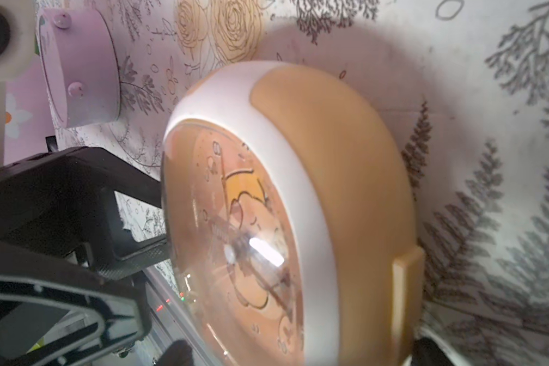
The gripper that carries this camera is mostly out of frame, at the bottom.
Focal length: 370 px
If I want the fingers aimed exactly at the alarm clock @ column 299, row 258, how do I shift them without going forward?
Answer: You point straight at the alarm clock @ column 299, row 258 after moving 0.1 cm left and 3.5 cm up.
